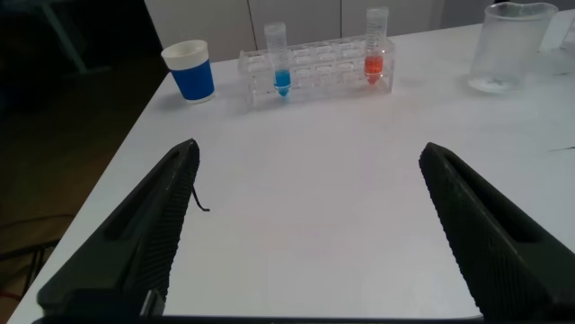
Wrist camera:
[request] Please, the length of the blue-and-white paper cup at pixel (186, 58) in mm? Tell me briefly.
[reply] Looks like 106 millimeters.
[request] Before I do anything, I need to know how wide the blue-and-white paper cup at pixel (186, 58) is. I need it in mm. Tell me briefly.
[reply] Close to 63 millimeters.
